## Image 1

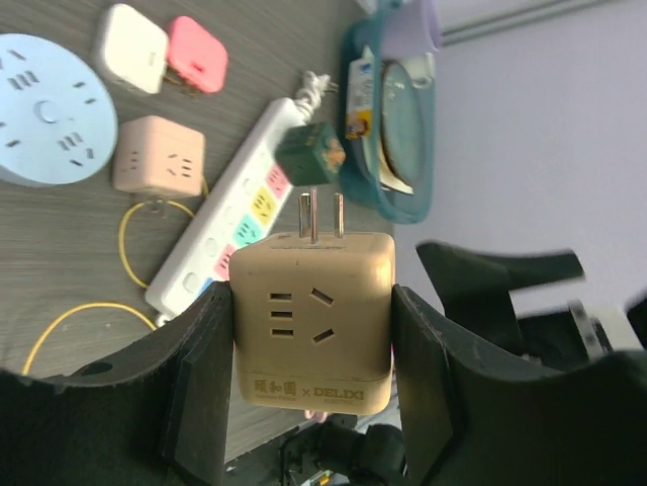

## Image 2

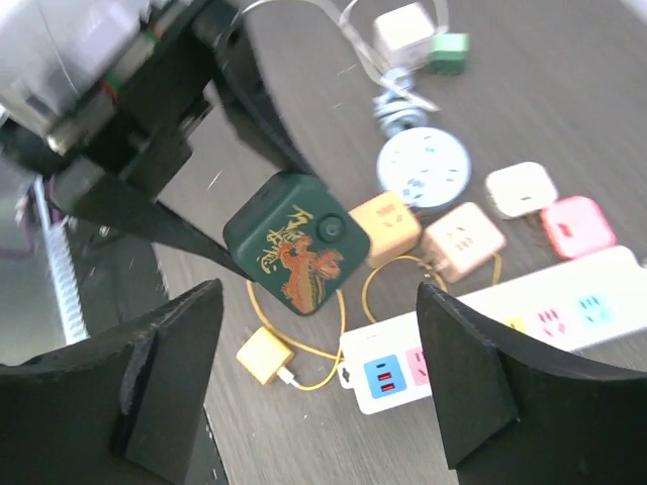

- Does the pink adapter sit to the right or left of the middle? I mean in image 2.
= right
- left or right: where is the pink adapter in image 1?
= left
